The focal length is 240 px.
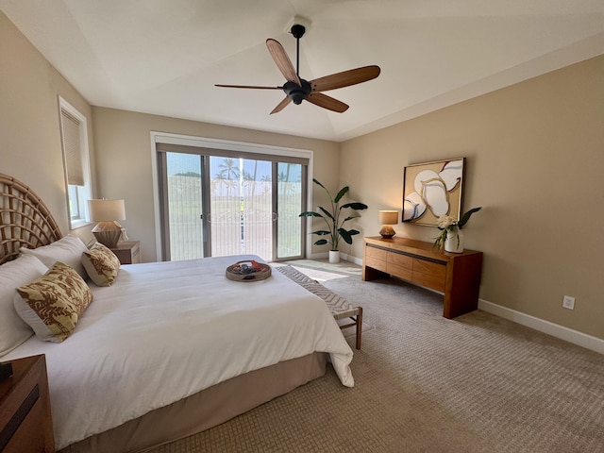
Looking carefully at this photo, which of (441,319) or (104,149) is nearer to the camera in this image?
(441,319)

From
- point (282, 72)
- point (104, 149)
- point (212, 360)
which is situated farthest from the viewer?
point (104, 149)

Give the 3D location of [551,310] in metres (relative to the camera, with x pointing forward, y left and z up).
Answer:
(2.45, -2.50, -0.85)

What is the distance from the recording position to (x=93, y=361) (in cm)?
111

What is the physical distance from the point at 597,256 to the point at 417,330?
1.69m

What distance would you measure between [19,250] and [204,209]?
8.45 feet

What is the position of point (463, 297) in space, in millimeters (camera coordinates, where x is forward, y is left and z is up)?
(2844, -1884, -829)

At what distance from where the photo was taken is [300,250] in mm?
5375

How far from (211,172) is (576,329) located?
4.95 metres

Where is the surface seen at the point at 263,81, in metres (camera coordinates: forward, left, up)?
(3.24, 0.51, 1.92)

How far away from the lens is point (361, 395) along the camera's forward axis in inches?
65.9

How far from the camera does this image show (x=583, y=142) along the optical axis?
2.22 metres

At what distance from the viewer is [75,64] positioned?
239 centimetres

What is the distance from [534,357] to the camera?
2.10 meters

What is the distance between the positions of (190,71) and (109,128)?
5.21 ft

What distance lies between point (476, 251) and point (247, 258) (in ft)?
9.08

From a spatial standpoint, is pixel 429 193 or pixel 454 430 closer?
pixel 454 430

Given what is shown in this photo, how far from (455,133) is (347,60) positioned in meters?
1.68

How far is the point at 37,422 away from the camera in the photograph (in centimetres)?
87

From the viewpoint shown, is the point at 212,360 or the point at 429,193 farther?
the point at 429,193

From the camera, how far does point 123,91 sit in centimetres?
301

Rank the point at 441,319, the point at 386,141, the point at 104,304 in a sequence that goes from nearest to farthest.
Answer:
the point at 104,304, the point at 441,319, the point at 386,141

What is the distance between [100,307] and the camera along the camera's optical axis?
61.0 inches
